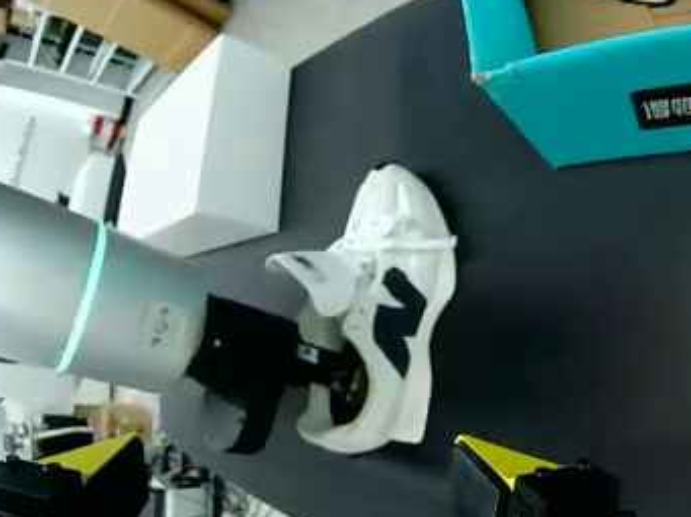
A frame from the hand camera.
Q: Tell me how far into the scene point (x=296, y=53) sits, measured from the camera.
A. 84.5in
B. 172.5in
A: A
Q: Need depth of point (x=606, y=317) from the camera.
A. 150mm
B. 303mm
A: B
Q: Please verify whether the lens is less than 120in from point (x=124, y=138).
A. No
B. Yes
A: A
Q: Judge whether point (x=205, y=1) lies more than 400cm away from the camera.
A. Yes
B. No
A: B
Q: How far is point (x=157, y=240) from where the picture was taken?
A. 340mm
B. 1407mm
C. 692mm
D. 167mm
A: C
